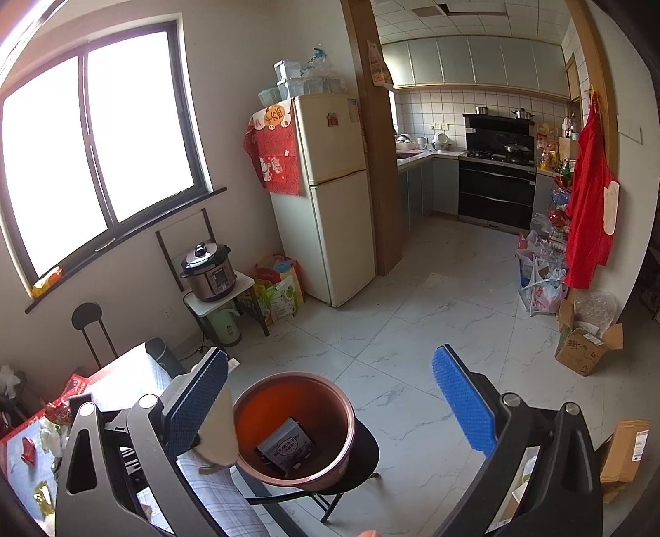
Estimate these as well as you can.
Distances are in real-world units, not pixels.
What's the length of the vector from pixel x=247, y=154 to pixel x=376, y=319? approx. 1.40 metres
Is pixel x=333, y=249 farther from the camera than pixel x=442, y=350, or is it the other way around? pixel x=333, y=249
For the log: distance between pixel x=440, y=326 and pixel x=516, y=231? approx. 1.77 metres
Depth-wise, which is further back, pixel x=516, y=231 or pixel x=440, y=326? pixel x=516, y=231
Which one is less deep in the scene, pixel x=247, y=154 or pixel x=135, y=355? pixel x=135, y=355
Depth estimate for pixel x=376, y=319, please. approx. 1.61 metres
